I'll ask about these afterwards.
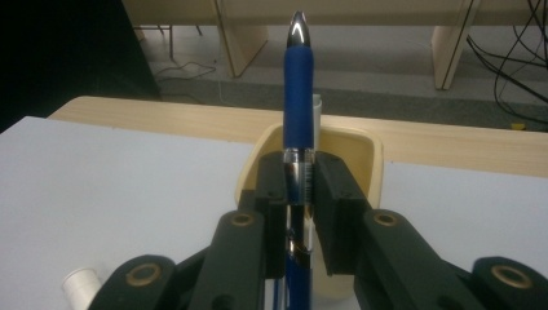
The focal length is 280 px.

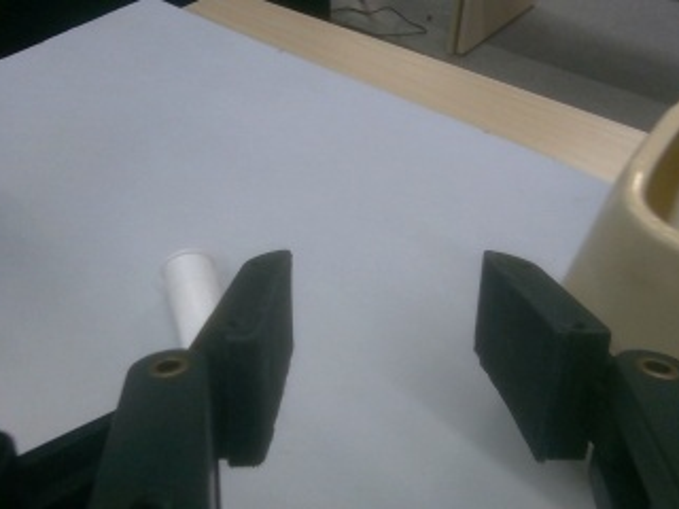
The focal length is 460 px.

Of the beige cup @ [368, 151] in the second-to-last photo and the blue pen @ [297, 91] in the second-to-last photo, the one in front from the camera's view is the blue pen.
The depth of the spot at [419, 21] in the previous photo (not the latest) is 1.41 m.
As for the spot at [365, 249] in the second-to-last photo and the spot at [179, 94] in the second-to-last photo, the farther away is the spot at [179, 94] in the second-to-last photo.
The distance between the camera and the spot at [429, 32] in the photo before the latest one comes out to 2.07 m.
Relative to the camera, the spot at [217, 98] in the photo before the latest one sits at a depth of 1.73 m.
